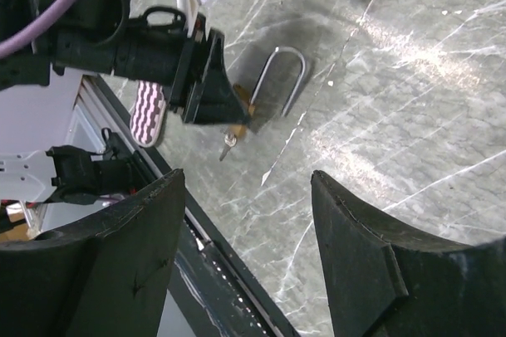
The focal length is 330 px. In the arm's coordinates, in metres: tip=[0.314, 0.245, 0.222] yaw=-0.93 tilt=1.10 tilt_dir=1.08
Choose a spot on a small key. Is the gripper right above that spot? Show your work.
Small key: pixel (230, 139)
Where the gripper would land: (398, 165)
Gap right in the image ≈ -0.218 m
Gap up in the image ≈ 0.030 m
Image right, in the arm's axes = (cos(yaw), sin(yaw)) = (cos(-0.93), sin(-0.93)) = (0.598, -0.802)
Image up, in the arm's axes = (-sin(yaw), cos(yaw)) = (0.802, 0.598)
Move = gap right × image right + gap up × image up = -0.218 × (0.598, -0.802) + 0.030 × (0.802, 0.598) = (-0.106, 0.193) m
Target = tip + move = (0.314, 0.245) + (-0.106, 0.193) = (0.208, 0.438) m
Distance to move = √((-0.106)² + 0.193²) = 0.220 m
Lined up (within 0.02 m)? 0.220 ≥ 0.02, so no
